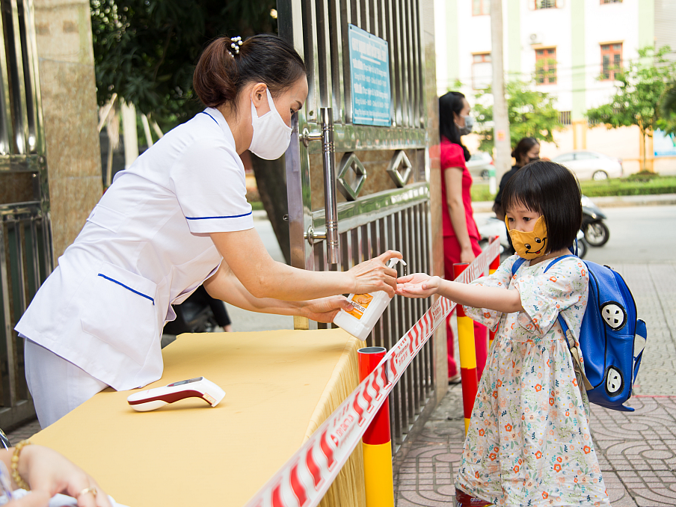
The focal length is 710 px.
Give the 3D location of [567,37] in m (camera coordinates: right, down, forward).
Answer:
(9.96, -9.37, 30.63)

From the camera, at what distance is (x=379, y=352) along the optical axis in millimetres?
1754

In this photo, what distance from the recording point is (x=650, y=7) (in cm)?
2889

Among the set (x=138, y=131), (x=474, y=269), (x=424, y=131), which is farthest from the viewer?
(x=138, y=131)

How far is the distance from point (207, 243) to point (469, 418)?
5.74 ft

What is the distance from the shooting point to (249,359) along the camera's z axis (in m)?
2.04

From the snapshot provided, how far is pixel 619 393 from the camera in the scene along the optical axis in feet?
7.93

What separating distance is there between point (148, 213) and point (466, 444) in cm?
152

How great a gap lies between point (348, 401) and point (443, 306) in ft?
4.02

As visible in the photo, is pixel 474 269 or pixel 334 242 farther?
pixel 474 269

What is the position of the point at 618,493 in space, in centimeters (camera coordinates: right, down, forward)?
(120, 103, 304)

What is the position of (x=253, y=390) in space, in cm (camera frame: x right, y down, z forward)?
(-20, 33, 172)

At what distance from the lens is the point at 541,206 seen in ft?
7.87

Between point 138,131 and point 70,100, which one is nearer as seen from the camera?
point 70,100

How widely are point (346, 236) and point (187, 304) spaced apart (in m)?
3.04

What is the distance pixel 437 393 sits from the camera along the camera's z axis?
431cm

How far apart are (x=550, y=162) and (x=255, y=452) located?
65.0 inches

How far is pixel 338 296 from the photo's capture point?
7.20 ft

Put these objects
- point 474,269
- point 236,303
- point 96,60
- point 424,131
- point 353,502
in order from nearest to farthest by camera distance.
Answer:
point 353,502 → point 236,303 → point 474,269 → point 424,131 → point 96,60

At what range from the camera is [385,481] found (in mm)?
1766

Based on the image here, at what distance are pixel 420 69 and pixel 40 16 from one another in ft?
7.70

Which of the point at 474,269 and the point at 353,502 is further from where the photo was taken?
the point at 474,269

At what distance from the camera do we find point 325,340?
222cm
